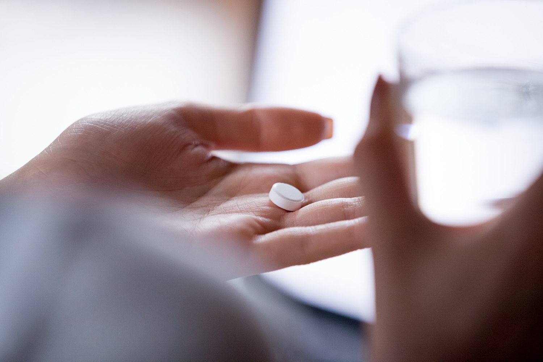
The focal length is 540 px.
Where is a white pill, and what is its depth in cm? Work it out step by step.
Location: (286, 196)
Edge pixels: (271, 189), (301, 204)
Size in pixels = √((301 - 271)² + (204 - 189)²) = 34 px
Physical size ≈ 1.1 cm
Distance from the camera = focal length · physical size / size in pixels = 540 · 1.1 / 34 = 17.5 cm
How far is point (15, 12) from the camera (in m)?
0.231
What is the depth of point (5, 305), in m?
0.172
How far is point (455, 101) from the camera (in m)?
0.129
